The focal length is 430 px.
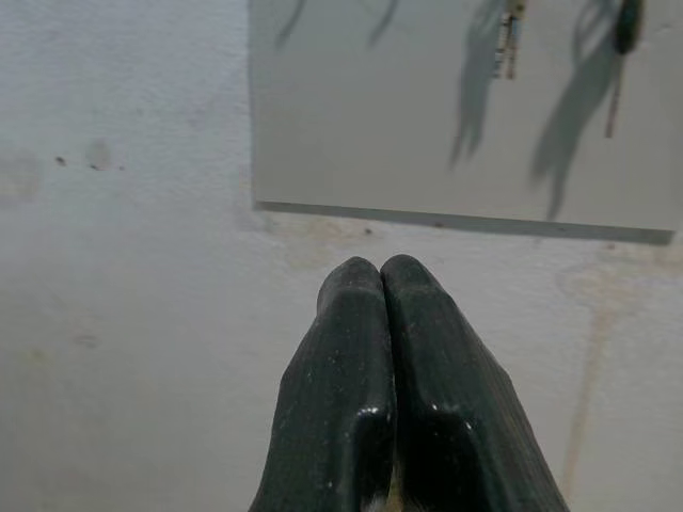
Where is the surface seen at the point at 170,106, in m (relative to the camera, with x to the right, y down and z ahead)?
(-0.139, -0.118, 0.349)

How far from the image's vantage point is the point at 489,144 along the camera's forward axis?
0.971 ft

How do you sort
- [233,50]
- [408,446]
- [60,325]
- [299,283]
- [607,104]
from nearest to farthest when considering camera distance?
[408,446], [607,104], [233,50], [299,283], [60,325]

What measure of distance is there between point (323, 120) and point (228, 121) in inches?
3.11

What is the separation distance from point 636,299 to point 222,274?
1.088 ft

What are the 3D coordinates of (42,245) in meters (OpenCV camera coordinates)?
(-0.300, -0.006, 0.431)

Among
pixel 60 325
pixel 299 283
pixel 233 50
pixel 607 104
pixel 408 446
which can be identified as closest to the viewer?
pixel 408 446

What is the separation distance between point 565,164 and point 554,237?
0.05m

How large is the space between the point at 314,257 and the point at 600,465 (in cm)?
30.2

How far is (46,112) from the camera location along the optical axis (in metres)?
0.38

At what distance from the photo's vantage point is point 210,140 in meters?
0.35

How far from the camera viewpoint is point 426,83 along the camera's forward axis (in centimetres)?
29.3

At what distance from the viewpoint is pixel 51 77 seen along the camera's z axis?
36.5 cm

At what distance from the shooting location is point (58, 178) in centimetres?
39.9

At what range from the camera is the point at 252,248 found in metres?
0.37

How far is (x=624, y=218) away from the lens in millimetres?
293

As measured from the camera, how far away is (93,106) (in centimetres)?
36.5

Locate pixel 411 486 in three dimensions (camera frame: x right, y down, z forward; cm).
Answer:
(1.0, 3.4, 6.3)

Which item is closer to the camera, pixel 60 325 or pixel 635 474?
pixel 635 474

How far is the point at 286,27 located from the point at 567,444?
40.3cm

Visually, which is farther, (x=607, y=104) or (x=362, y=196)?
(x=362, y=196)

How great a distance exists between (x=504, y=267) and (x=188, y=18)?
11.87 inches

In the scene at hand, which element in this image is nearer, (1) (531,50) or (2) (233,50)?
(1) (531,50)
